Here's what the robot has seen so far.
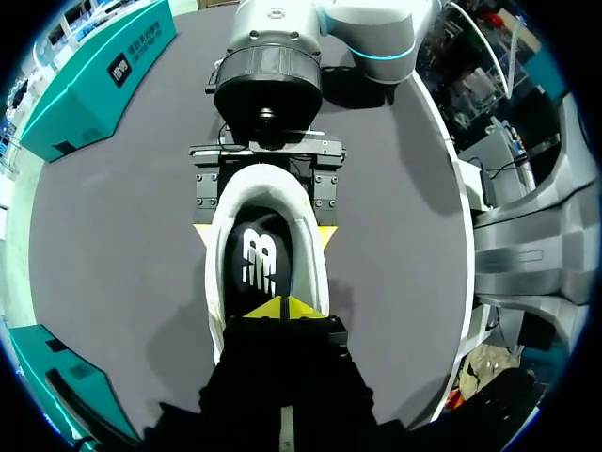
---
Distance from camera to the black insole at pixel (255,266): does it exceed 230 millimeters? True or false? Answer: false
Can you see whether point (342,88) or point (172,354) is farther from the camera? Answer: From the camera's viewpoint, the farther of point (342,88) and point (172,354) is point (342,88).
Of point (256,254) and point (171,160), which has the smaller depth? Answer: Looking at point (256,254) and point (171,160), what sits nearer the lens is point (256,254).
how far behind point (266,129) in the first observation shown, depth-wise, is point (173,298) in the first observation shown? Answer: Relative to point (266,129) in the first observation shown, point (173,298) in the first observation shown is further back by 57 millimeters.
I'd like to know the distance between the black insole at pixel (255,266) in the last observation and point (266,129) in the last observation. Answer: The 3D distance between the black insole at pixel (255,266) in the last observation and point (266,129) in the last observation comes to 108 millimeters.
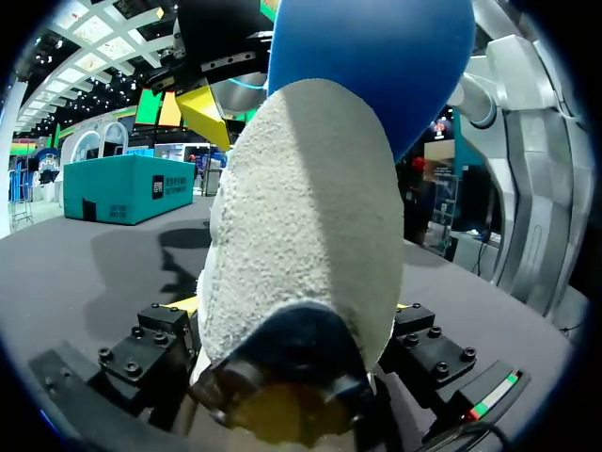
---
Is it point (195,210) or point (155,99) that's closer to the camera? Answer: The nearer to the camera, of point (195,210) and point (155,99), is point (195,210).
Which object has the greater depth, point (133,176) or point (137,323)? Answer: When point (133,176) and point (137,323) are compared by camera distance, the farther is point (133,176).
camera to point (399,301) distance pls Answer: The estimated depth of point (399,301) from the camera is 168 millimeters.
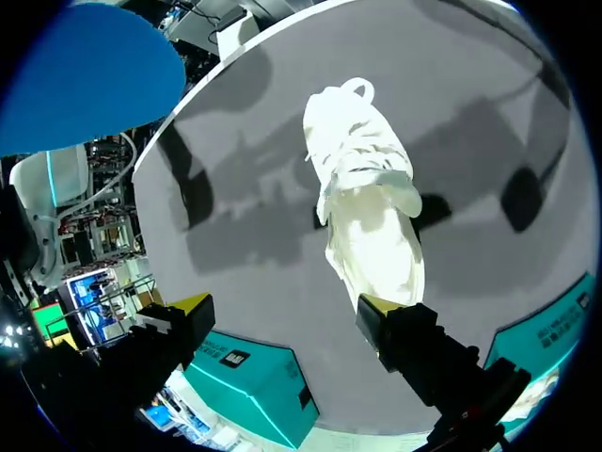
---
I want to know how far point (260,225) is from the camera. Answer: Measured from the camera, point (260,225) is 329 millimeters away.
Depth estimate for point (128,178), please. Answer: Point (128,178) has a depth from the camera of 1863 millimeters.
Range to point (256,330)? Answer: Seen from the camera, point (256,330) lies at a depth of 388 millimeters.
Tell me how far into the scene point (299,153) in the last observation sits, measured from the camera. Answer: Along the camera's viewing axis, point (299,153) in the last observation is 276 millimeters out.
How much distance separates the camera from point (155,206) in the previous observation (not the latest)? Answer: The distance between the lens and point (155,206) in the previous observation (not the latest) is 381 millimeters.
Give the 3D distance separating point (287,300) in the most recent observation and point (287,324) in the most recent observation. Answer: Straight-line distance, point (287,300) in the most recent observation to point (287,324) in the most recent observation: 55 millimeters.
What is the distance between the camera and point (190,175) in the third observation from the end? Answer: The z-distance from the camera to point (190,175) in the third observation from the end is 211 millimeters.
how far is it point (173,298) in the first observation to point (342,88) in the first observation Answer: Measured in 3D, the distance from point (173,298) in the first observation to point (342,88) in the first observation is 387 millimeters.
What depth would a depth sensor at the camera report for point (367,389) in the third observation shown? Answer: Point (367,389) in the third observation shown lies at roughly 284 millimeters from the camera.
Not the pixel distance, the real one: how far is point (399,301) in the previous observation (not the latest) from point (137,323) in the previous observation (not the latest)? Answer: Between point (399,301) in the previous observation (not the latest) and point (137,323) in the previous observation (not the latest), the distance is 227 millimeters.
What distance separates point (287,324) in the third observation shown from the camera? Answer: Seen from the camera, point (287,324) in the third observation shown lies at a depth of 343 millimeters.
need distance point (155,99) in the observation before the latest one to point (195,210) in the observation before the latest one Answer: The estimated distance from point (195,210) in the observation before the latest one to point (155,99) in the observation before the latest one is 6009 millimeters.
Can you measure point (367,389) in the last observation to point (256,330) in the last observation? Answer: Measured in 3D, the distance from point (367,389) in the last observation to point (256,330) in the last observation is 278 millimeters.
